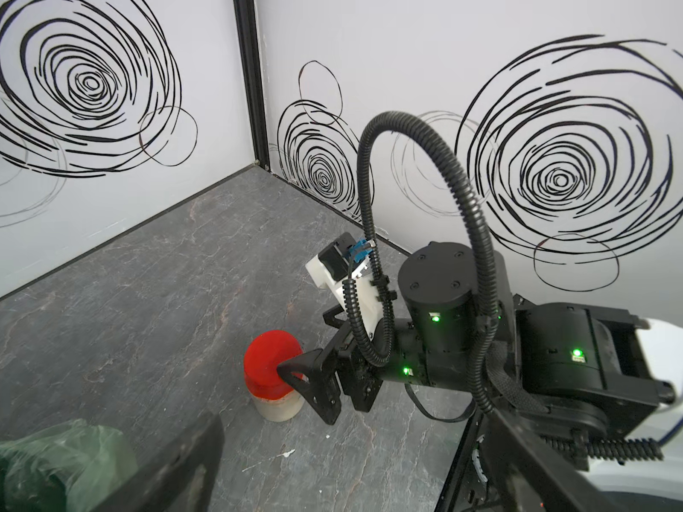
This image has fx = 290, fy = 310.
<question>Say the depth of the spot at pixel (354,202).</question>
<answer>28.7 inches</answer>
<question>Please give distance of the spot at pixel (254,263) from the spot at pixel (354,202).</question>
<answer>11.4 inches</answer>
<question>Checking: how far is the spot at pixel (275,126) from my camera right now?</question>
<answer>30.0 inches</answer>
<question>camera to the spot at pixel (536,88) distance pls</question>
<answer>15.5 inches</answer>
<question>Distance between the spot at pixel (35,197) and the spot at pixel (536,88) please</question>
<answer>31.8 inches</answer>
